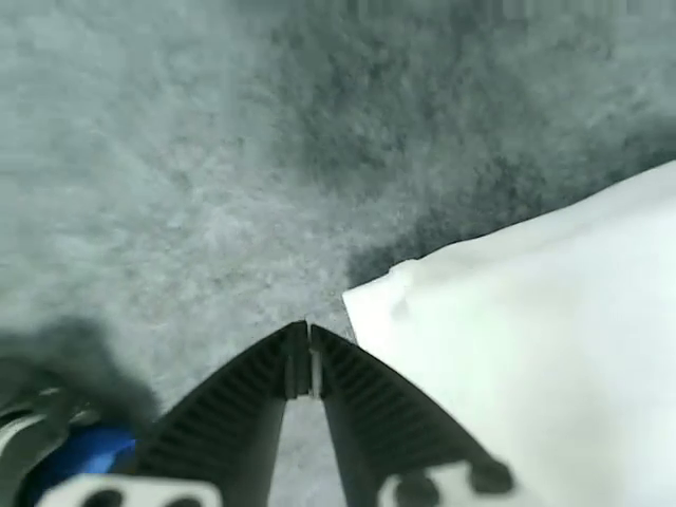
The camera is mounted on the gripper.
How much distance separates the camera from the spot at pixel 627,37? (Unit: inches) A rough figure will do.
About 6 inches.
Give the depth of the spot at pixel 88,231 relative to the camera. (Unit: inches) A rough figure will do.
About 6 inches.
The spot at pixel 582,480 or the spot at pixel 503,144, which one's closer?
The spot at pixel 503,144.
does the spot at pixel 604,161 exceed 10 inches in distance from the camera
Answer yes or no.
No.
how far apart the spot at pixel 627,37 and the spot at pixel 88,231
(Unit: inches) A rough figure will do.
About 7 inches.
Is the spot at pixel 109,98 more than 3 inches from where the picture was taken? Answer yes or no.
Yes.
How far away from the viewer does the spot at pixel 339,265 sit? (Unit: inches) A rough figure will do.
About 7 inches.
